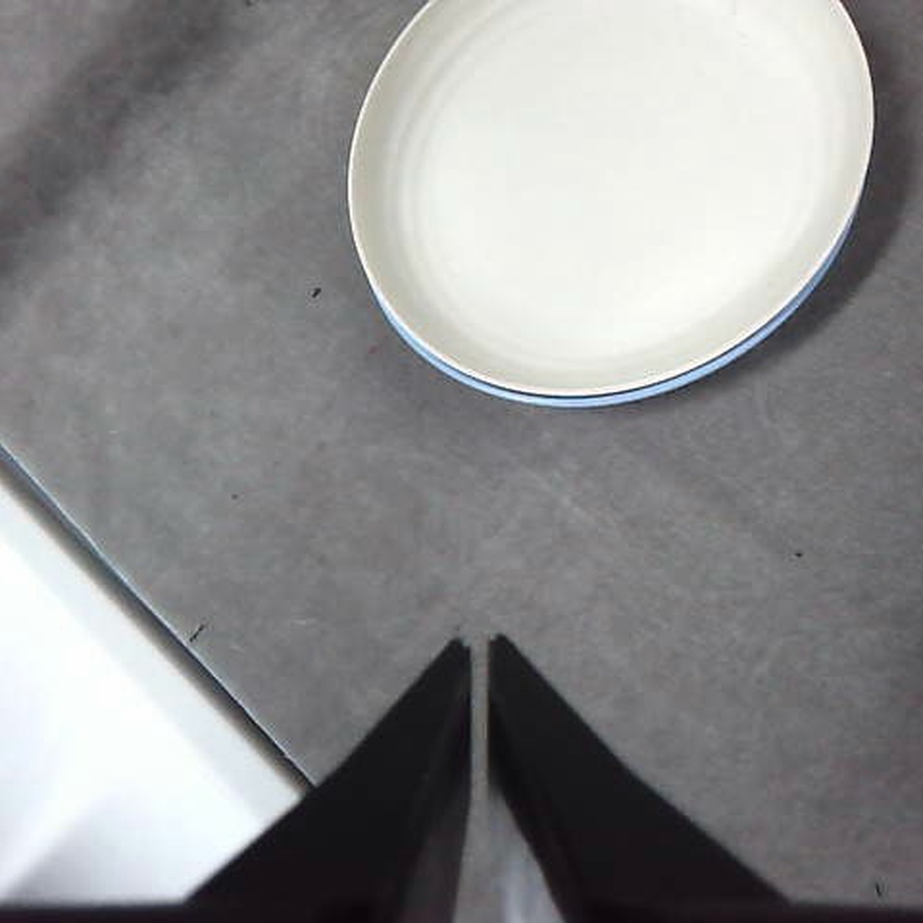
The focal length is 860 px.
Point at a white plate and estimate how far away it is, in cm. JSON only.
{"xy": [602, 191], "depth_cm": 35.7}
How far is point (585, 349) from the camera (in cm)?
33.6
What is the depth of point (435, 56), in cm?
38.7
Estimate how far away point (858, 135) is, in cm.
30.7
